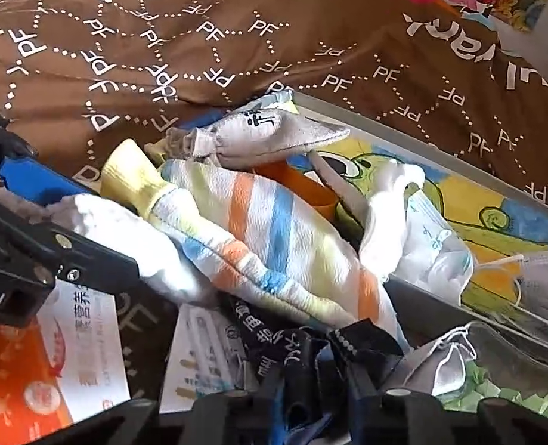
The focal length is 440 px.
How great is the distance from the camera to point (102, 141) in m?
0.34

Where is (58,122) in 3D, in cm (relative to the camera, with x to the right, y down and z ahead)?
(-16.9, -8.1, 31.3)

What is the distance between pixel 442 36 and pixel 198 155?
1.612 ft

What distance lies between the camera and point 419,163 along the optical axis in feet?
1.53

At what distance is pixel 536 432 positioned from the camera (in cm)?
6.6

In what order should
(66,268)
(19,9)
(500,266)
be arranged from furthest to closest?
(19,9), (500,266), (66,268)

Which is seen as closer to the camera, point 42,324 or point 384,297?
point 42,324

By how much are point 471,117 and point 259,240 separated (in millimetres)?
408

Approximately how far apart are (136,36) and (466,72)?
43.7 centimetres

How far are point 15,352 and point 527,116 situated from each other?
24.12 inches

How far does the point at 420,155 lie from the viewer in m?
0.47

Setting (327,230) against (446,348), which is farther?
(327,230)

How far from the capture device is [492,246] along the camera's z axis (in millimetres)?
381

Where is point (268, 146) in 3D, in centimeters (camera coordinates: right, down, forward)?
(-0.4, -5.6, 32.3)

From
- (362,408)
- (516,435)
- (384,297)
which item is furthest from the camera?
(384,297)

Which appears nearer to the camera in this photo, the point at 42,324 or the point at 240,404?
the point at 240,404

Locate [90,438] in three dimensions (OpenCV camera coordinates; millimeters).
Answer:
(-37, 40, 73)

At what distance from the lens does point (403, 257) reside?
0.26 m

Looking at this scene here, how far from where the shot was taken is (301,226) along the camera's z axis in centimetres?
24.0

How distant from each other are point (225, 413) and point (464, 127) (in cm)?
50.6

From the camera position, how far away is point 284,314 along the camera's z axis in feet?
0.65

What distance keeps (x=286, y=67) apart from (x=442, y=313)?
392 millimetres

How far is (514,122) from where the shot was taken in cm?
52.1
